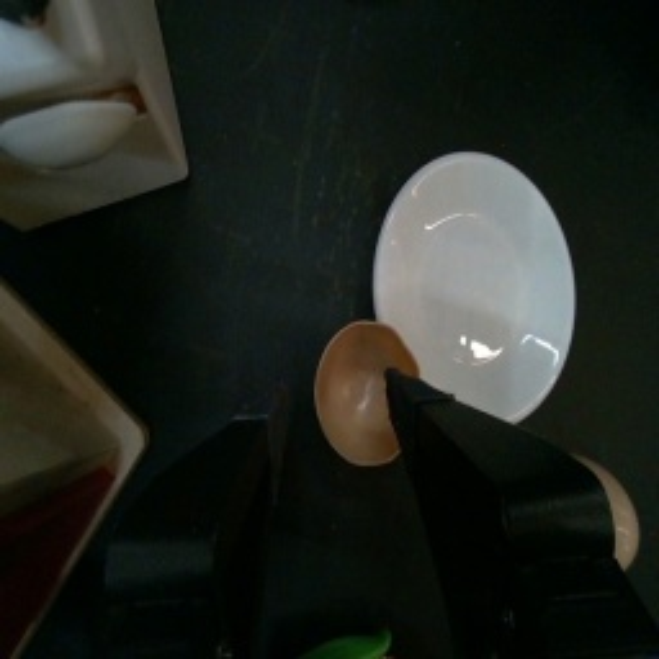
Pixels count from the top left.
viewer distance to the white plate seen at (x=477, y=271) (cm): 19.9
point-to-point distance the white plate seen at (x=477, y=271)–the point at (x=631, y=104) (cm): 12.1
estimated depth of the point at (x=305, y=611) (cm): 18.7
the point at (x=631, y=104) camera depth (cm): 22.1
